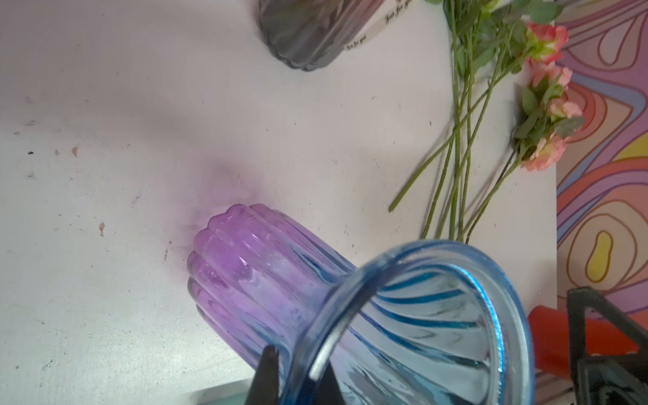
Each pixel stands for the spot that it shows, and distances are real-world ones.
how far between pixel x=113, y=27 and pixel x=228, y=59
4.1 in.
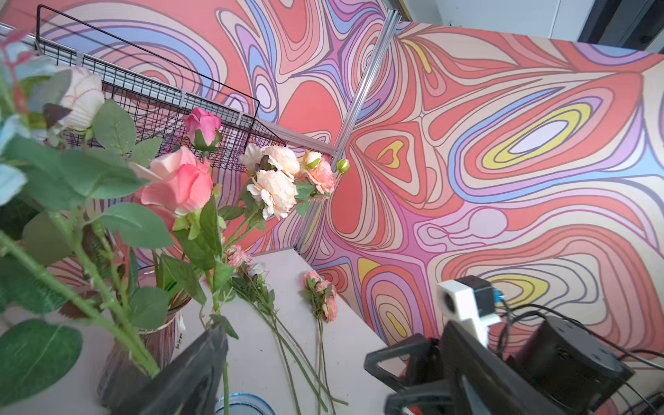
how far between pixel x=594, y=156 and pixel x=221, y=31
35.7 in.
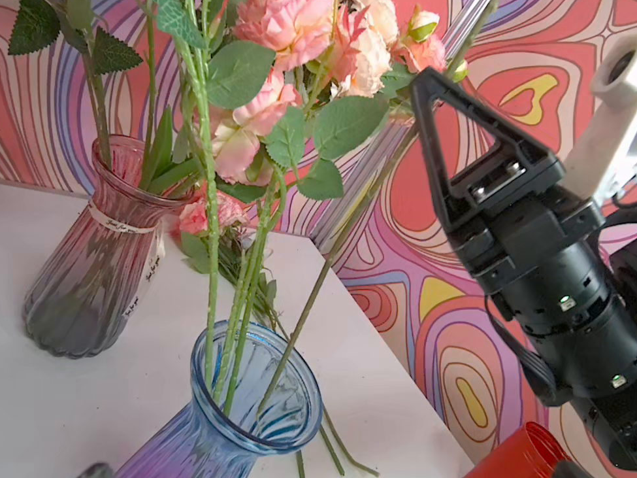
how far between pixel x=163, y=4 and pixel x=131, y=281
13.0 in.
